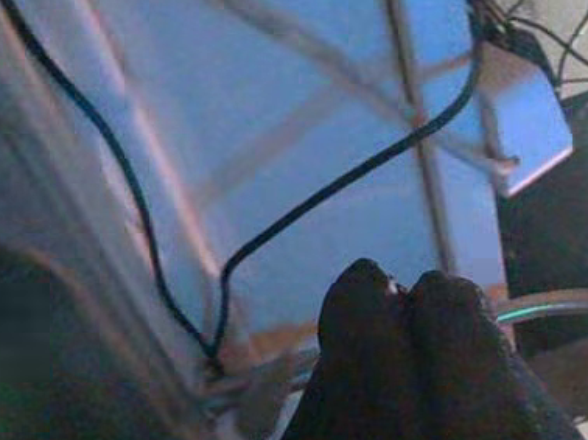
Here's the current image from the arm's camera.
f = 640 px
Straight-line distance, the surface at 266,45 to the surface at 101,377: 21.3 cm.
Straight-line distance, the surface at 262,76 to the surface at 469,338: 33.1 cm.
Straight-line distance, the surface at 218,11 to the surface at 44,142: 11.8 cm.
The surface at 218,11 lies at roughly 36.4 cm from the camera.
